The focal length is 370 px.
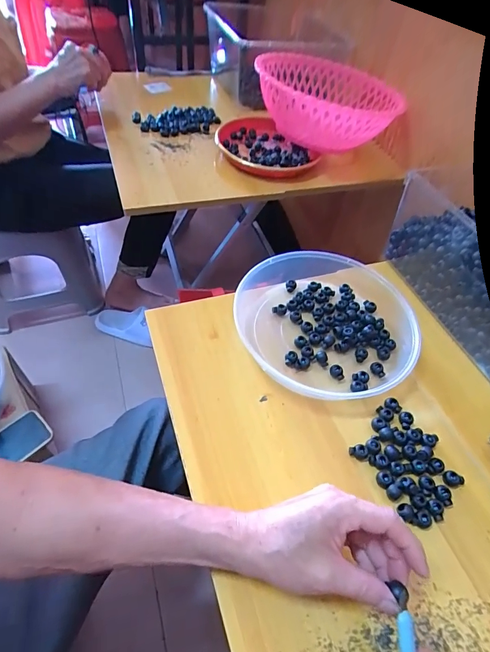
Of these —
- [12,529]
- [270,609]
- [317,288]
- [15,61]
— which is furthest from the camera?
[15,61]

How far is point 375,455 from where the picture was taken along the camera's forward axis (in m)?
0.393

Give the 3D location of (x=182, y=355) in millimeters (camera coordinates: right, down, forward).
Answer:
(-77, 36, 462)

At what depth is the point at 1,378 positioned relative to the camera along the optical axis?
76.2 centimetres

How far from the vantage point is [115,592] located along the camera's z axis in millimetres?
682

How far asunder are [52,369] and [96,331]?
6.50 inches

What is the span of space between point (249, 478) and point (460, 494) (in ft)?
0.710

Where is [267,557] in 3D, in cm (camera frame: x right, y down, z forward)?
(1.7, 17.6, 28.2)

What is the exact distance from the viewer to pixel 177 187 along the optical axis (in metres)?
0.855

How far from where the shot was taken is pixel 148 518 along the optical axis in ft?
0.976

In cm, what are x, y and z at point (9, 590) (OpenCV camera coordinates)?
(-25.1, 28.1, 39.6)

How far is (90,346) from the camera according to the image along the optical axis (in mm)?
1085

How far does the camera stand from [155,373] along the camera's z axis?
3.528 feet

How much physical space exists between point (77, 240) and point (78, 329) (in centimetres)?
25.6

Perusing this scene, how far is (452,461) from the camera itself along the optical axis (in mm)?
397

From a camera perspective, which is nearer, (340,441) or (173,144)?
(340,441)

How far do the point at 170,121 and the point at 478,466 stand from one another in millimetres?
846

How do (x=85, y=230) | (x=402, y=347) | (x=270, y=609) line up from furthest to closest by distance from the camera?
1. (x=85, y=230)
2. (x=402, y=347)
3. (x=270, y=609)

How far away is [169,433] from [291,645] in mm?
310

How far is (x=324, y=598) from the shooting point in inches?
12.57

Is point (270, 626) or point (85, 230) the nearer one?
point (270, 626)

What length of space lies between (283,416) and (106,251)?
3.741ft

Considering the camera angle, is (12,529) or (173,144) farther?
(173,144)
